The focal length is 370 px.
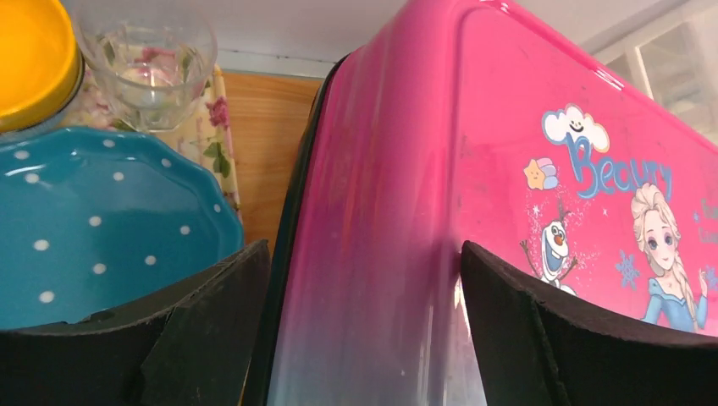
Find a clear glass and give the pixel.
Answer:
(148, 59)

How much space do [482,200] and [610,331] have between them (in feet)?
0.339

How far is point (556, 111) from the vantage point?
0.667 feet

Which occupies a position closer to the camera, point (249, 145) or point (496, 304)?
point (496, 304)

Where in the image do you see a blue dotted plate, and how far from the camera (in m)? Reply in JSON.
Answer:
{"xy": [93, 228], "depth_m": 0.268}

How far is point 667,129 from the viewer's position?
267 mm

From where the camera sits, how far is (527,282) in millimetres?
100

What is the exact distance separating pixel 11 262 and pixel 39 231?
24 millimetres

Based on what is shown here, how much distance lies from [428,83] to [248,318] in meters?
0.122

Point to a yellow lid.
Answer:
(30, 59)

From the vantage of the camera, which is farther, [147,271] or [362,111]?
[147,271]

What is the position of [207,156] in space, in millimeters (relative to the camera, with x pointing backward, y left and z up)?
(-326, 141, 45)

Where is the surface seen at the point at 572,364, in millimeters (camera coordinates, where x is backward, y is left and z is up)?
(-68, -39, -30)

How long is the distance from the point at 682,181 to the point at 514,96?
175 mm

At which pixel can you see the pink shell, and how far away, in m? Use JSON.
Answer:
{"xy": [440, 169], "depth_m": 0.153}

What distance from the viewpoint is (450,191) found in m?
0.155

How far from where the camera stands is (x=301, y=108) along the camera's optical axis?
39.1cm

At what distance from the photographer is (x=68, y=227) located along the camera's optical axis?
26.1 centimetres

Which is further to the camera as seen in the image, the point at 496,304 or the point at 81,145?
the point at 81,145

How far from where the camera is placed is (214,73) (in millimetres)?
351

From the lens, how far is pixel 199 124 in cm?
33.0
